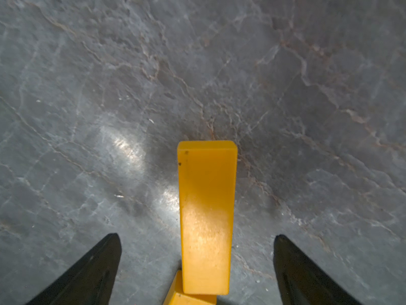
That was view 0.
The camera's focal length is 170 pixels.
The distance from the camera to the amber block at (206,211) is 3.6 inches.
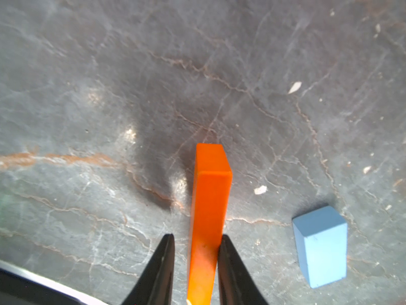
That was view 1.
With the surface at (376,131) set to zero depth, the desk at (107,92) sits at -1.2 inches.
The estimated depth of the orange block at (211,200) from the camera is 2.8 inches.
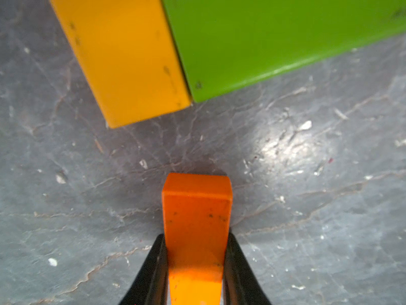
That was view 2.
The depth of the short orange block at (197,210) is 2.9 inches.
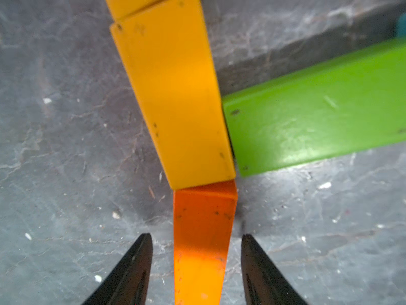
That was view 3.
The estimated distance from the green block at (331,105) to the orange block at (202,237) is 2.8 inches.
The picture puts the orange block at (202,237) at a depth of 3.3 inches.
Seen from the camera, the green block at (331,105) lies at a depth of 2.2 inches.
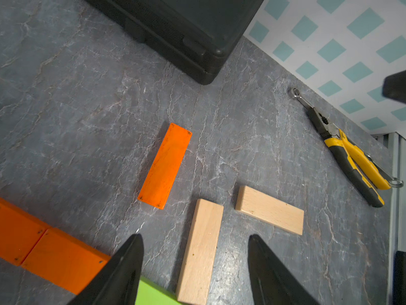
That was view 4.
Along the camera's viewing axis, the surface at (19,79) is 6.8 inches out.
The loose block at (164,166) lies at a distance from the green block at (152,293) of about 4.4 inches.
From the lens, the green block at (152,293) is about 6.2 inches away.
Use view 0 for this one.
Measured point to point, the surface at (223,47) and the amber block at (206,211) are 3.1 inches apart.
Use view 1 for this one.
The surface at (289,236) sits 5.3 inches from the camera.
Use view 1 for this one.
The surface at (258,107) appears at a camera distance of 3.5 inches.
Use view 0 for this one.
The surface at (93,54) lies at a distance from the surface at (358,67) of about 5.1 inches.
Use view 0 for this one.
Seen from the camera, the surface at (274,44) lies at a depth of 3.2 inches.
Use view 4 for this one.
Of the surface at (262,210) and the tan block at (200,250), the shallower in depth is the tan block at (200,250).
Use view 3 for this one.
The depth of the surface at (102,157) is 3.4 inches.
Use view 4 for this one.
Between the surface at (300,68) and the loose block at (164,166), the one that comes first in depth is the loose block at (164,166).
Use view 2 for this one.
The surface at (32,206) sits 3.6 inches from the camera.
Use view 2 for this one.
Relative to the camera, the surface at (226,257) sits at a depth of 3.2 inches.
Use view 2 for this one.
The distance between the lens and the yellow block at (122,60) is 1.8 inches.
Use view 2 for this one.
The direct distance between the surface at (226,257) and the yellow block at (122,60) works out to 3.4 inches.
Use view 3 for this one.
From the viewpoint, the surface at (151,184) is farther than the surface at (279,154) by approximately 1.1 inches.
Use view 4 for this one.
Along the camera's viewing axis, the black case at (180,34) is 7.8 inches out.
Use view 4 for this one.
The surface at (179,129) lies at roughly 8.0 inches from the camera.
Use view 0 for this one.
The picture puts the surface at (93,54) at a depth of 3.2 inches.
